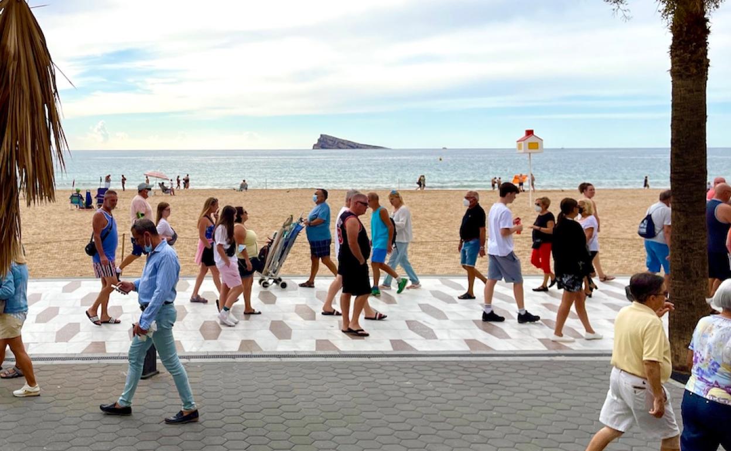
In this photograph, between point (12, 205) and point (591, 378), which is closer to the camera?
point (12, 205)

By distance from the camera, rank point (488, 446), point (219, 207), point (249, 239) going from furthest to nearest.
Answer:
point (219, 207) → point (249, 239) → point (488, 446)

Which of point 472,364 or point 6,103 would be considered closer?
point 6,103

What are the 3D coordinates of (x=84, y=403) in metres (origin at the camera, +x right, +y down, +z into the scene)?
(-2.46, 1.55, 6.00)

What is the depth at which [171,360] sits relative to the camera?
5.64 m

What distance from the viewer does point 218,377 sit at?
6.77 meters

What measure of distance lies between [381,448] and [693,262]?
12.3 feet

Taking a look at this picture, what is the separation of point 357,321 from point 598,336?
9.46ft

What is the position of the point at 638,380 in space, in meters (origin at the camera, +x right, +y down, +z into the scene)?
(1.67, 0.95, 4.21)

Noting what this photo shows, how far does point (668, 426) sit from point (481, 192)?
130 ft

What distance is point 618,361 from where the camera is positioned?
430 cm

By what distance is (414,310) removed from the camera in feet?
31.4

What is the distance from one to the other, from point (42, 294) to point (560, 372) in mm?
7574

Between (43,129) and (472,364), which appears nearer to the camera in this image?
(43,129)

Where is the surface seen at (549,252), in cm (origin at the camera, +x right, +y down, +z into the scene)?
(291, 42, 1084)

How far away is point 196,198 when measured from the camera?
3712cm

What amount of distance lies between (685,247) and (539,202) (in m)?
3.91

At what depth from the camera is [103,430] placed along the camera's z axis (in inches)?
212

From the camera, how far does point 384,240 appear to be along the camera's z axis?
33.4 ft

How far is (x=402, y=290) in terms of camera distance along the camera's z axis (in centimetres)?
1074

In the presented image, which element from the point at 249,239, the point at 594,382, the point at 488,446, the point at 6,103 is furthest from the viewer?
the point at 249,239

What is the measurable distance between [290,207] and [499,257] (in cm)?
2232

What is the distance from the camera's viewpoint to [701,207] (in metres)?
6.73
